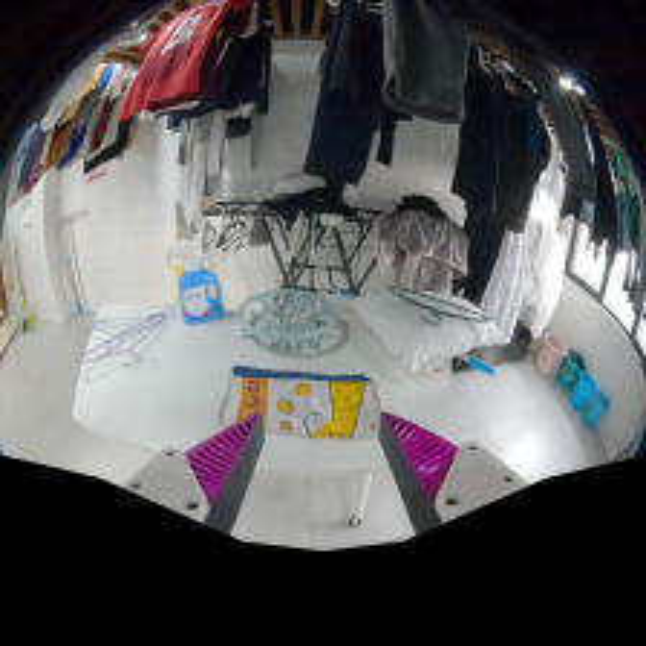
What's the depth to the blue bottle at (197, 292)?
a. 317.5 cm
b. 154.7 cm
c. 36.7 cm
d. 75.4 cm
d. 75.4 cm
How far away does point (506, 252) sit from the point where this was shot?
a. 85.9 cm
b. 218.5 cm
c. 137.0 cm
c. 137.0 cm
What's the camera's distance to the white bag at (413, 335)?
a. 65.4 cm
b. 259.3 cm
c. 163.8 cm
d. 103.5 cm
a. 65.4 cm
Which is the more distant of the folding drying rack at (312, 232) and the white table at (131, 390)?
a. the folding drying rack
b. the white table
a. the folding drying rack
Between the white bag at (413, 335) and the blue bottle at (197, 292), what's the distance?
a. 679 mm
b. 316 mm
a. 679 mm
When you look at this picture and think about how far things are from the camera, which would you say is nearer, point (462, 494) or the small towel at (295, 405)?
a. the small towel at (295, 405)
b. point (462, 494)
b. point (462, 494)
